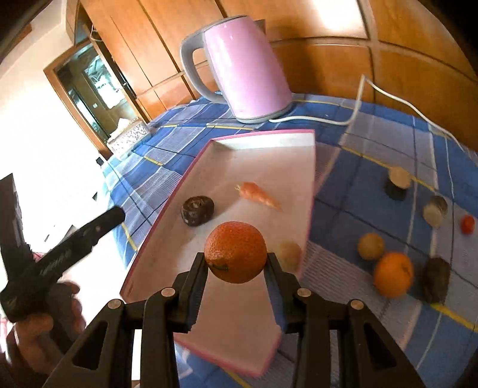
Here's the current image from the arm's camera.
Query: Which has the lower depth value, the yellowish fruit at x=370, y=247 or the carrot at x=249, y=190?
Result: The yellowish fruit
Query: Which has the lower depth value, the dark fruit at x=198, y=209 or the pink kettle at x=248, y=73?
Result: The dark fruit
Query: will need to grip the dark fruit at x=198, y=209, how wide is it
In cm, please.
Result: 4.5 cm
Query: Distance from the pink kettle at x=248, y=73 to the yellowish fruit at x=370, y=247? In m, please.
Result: 0.342 m
